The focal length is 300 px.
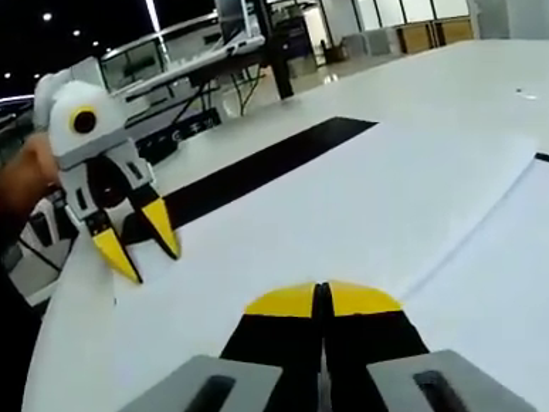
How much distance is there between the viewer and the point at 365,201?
0.204m

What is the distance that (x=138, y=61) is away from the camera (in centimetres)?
520.7

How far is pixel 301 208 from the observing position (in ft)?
0.746

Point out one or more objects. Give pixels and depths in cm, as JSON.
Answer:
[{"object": "top page", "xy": [335, 193], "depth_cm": 22.7}]

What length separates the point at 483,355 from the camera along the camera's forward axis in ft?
0.271

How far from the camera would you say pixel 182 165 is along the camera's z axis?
454 mm

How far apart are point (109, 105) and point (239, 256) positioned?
0.175m

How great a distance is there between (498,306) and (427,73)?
0.542 m

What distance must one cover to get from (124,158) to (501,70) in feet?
1.900

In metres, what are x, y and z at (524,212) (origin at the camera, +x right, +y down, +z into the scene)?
(0.140, 0.011, 0.127)

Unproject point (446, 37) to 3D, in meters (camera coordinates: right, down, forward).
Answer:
(2.951, -2.873, 3.964)

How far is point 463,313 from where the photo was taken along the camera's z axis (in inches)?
4.05

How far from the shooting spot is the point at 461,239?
137mm

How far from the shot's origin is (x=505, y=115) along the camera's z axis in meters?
0.232

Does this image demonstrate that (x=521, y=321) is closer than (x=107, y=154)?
Yes

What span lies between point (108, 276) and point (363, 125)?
32.2 cm

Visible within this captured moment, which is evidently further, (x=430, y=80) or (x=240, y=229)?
(x=430, y=80)

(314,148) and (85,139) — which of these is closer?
(85,139)
